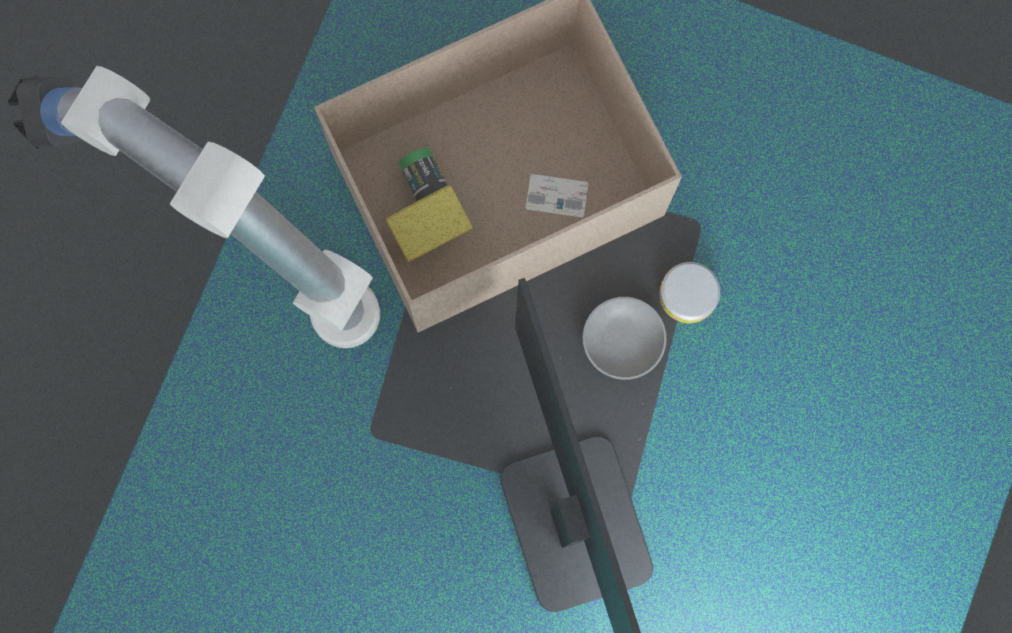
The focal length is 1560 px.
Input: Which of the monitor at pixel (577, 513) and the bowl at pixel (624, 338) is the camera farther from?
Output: the bowl
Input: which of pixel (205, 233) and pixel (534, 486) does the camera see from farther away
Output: pixel (205, 233)
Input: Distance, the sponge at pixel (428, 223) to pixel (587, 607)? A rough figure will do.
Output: 2ft
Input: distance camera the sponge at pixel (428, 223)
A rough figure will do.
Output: 7ft
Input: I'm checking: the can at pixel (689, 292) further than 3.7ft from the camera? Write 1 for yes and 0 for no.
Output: 1
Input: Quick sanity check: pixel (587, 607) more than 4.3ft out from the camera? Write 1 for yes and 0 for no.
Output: 1
